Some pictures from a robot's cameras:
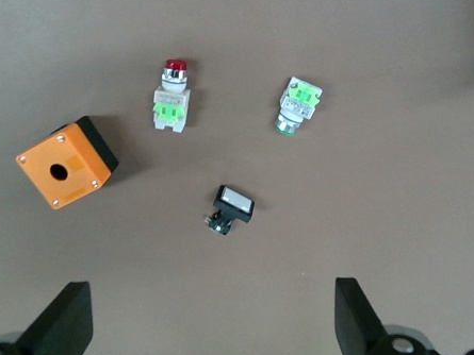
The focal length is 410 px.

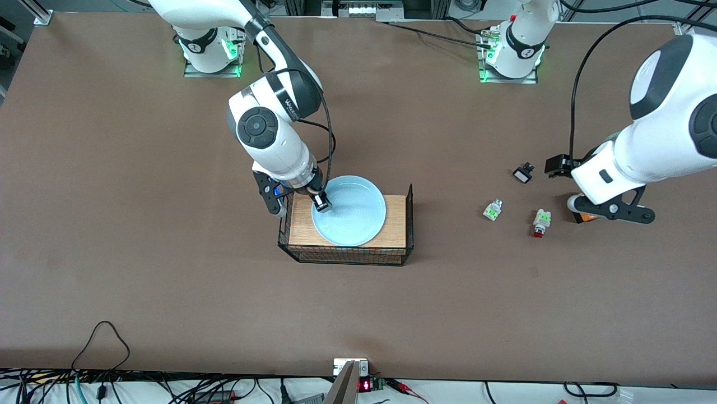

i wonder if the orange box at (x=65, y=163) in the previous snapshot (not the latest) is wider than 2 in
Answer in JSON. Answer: {"value": true}
